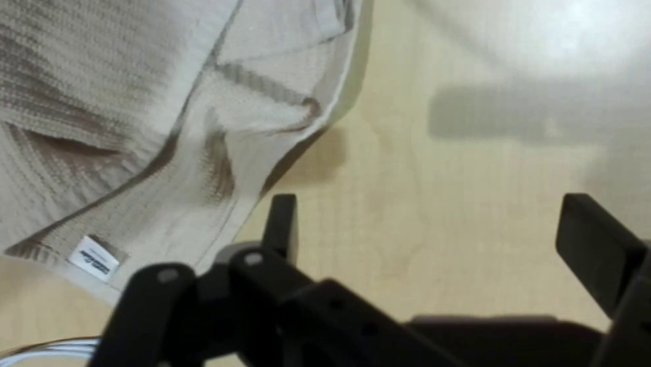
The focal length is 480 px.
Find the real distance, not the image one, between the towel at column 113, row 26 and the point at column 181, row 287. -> 17.9 centimeters
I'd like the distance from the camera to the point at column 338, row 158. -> 27.3 centimeters
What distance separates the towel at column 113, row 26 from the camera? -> 23.6 centimeters
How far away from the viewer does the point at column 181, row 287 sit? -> 10.5 centimeters
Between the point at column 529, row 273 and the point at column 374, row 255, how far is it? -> 9.9 centimeters
